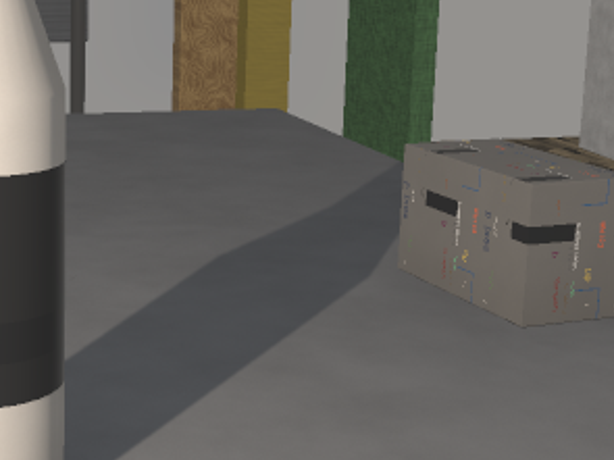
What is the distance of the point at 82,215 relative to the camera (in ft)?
2.837

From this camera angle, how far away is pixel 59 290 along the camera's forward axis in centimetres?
44.6

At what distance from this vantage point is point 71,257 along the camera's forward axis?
0.767 meters

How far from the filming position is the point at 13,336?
16.95 inches
